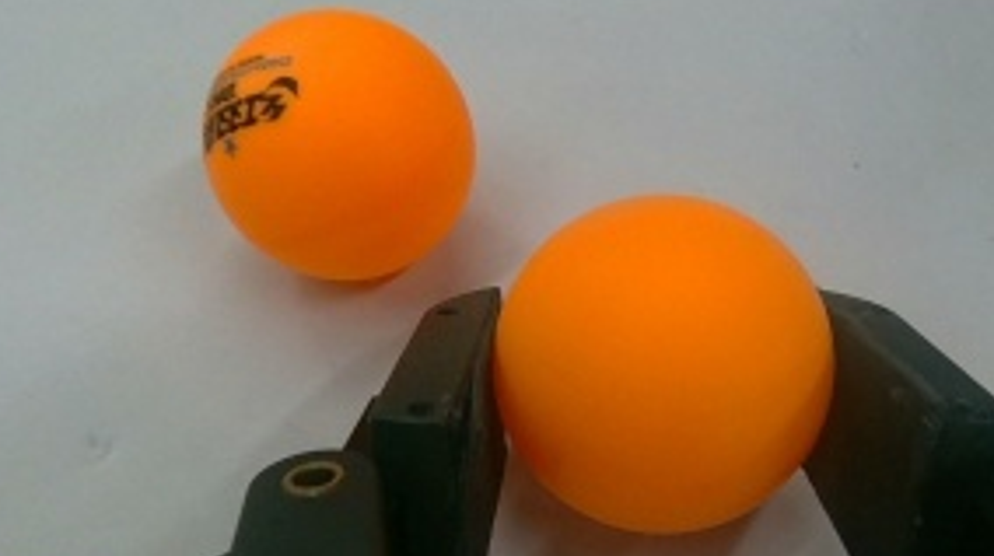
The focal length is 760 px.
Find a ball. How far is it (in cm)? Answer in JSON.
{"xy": [663, 330], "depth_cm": 7.0}
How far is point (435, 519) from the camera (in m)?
0.073
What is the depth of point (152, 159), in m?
0.141
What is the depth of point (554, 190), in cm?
14.1
